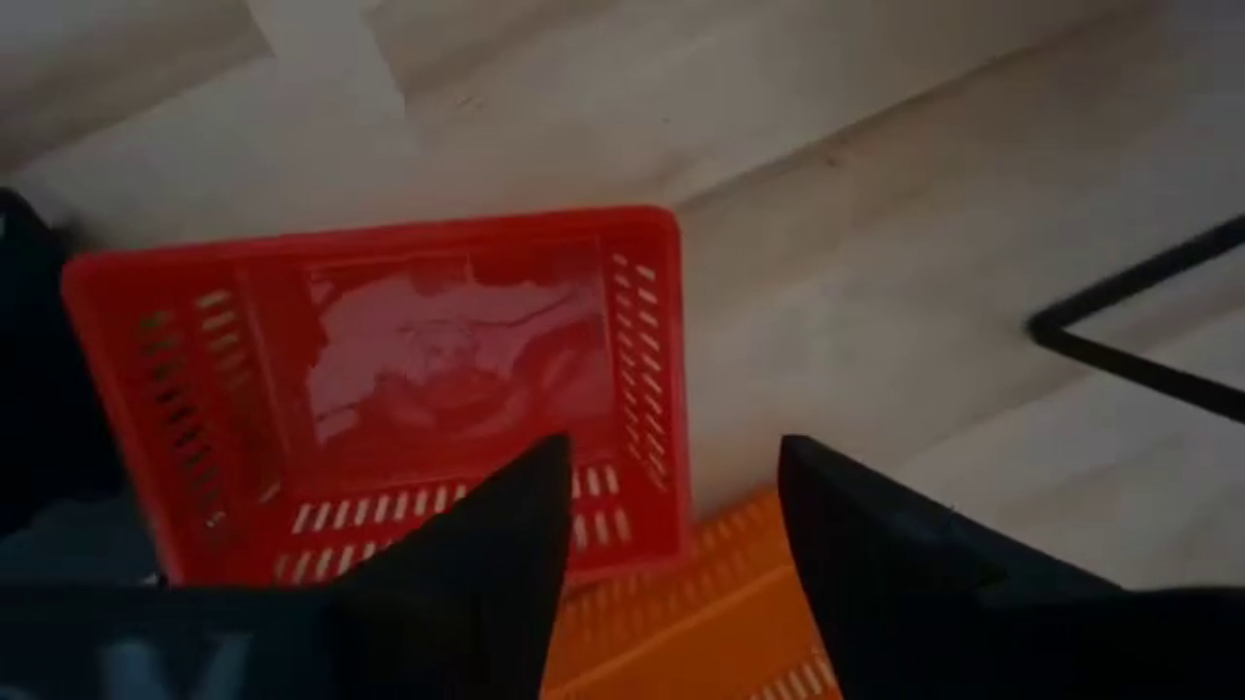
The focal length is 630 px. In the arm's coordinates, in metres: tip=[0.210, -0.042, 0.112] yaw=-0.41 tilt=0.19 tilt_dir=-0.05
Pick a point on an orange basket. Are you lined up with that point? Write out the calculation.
Orange basket: pixel (654, 632)
Going straight down, the gripper lands at: (597, 318)
Gap right in the image ≈ 0.014 m
Gap up in the image ≈ -0.106 m
Image right, in the arm's axes = (cos(yaw), sin(yaw)) = (cos(-0.41), sin(-0.41)) = (0.917, -0.399)
Image up, in the arm's axes = (-sin(yaw), cos(yaw)) = (0.399, 0.917)
Move = gap right × image right + gap up × image up = 0.014 × (0.917, -0.399) + (-0.106) × (0.399, 0.917) = (-0.029, -0.103) m
Goal = tip + move = (0.210, -0.042) + (-0.029, -0.103) = (0.181, -0.145) m
Distance to move = √((-0.029)² + (-0.103)²) = 0.107 m
Lined up (within 0.02 m)? 0.107 ≥ 0.02, so no
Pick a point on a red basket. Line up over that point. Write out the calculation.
Red basket: pixel (335, 368)
Going straight down, the gripper lands at: (597, 318)
Gap right in the image ≈ -0.089 m
Gap up in the image ≈ -0.015 m
Image right, in the arm's axes = (cos(yaw), sin(yaw)) = (cos(-0.41), sin(-0.41)) = (0.917, -0.399)
Image up, in the arm's axes = (-sin(yaw), cos(yaw)) = (0.399, 0.917)
Move = gap right × image right + gap up × image up = -0.089 × (0.917, -0.399) + (-0.015) × (0.399, 0.917) = (-0.088, 0.022) m
Goal = tip + move = (0.210, -0.042) + (-0.088, 0.022) = (0.122, -0.020) m
Distance to move = √((-0.088)² + 0.022²) = 0.091 m
Lined up to begin with (within 0.02 m)? 0.091 ≥ 0.02, so no
